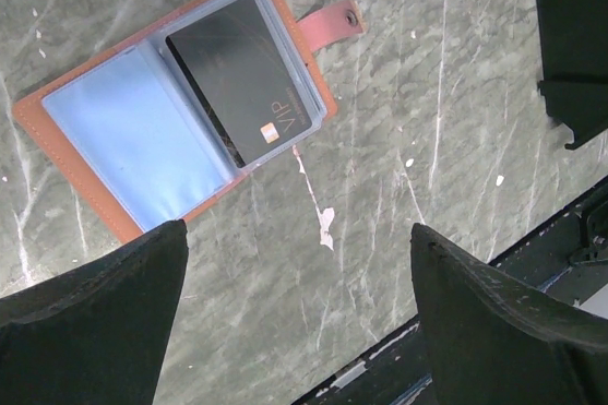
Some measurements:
<question>Of two statements, 'the wallet is left of the centre' and 'the wallet is right of the centre', which is false, the second or the first?</question>
<answer>the second</answer>
<question>If the robot collected items in top-down order as shown in the photo, which of the wallet or the dark credit card located at <226, 52> would be collected earlier?</question>
<answer>the dark credit card</answer>
<question>Going from the top of the image toward the bottom, which do you get to later: the dark credit card located at <226, 52> or the wallet?</question>
<answer>the wallet</answer>
<question>If the wallet slid a bit leftward in the camera's view, would the room between it and the gripper become smaller or larger?</question>
<answer>larger</answer>
